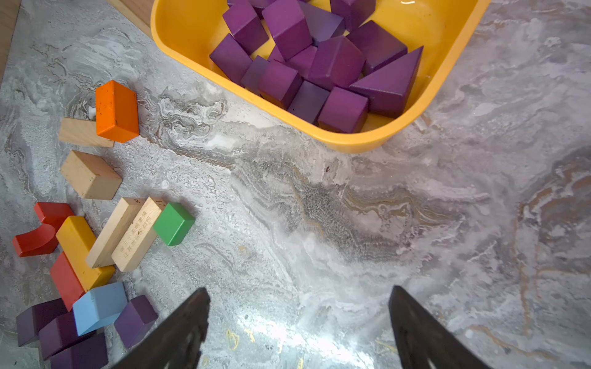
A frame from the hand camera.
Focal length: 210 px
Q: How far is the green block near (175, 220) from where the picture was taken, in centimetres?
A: 20.7 cm, roughly.
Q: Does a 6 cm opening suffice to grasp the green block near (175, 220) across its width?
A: yes
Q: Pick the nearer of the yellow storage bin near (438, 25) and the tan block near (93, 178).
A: The yellow storage bin is the nearer one.
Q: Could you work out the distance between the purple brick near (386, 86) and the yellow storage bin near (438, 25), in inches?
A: Somewhere around 3.2 in.
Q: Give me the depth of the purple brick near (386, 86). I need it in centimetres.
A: Estimated at 15.1 cm.
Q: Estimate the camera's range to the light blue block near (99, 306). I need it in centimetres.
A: 20.3 cm from the camera.
